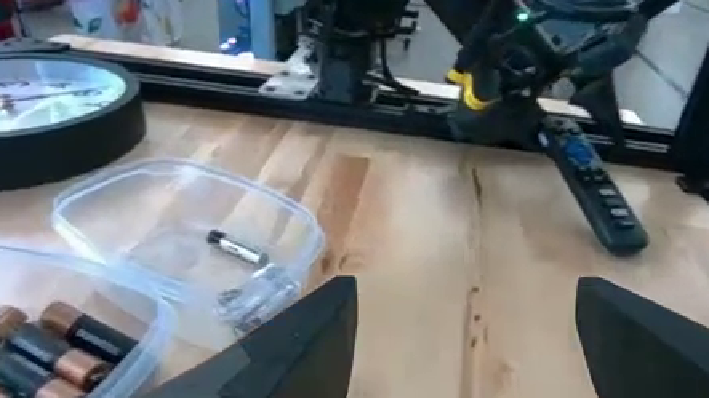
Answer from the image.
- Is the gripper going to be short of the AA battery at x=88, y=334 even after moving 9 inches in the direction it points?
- No
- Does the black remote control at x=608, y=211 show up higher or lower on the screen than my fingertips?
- Higher
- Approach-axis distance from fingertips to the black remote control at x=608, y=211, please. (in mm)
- 290 millimeters
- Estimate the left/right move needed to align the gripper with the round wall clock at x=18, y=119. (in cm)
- 32.6 centimeters left
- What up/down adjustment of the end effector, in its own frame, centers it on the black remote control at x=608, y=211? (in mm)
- 87 millimeters down
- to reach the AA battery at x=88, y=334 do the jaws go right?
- No
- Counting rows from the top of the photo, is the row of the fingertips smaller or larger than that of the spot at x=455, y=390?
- Smaller
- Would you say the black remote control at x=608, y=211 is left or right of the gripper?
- Right
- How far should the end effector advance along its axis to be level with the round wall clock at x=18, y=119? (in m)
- 0.307 meters
